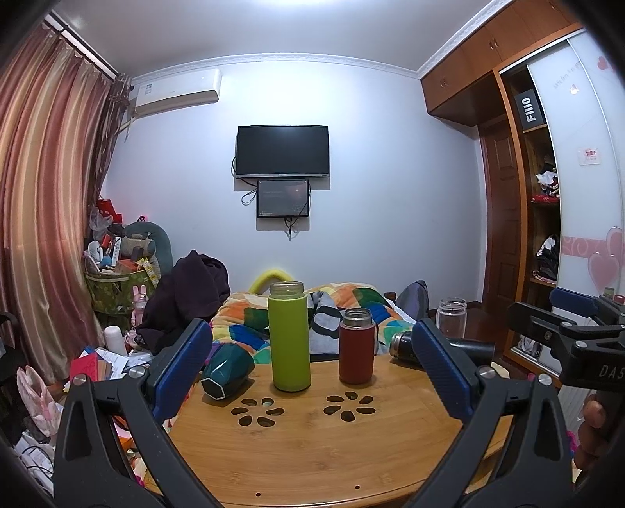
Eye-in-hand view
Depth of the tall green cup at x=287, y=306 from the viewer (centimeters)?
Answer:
About 34.3 centimeters from the camera.
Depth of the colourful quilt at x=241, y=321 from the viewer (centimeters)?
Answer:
About 85.5 centimeters from the camera.
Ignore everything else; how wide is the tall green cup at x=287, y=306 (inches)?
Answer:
Approximately 2.4 inches.
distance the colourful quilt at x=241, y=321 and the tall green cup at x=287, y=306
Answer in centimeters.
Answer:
It's about 59.1 centimeters.
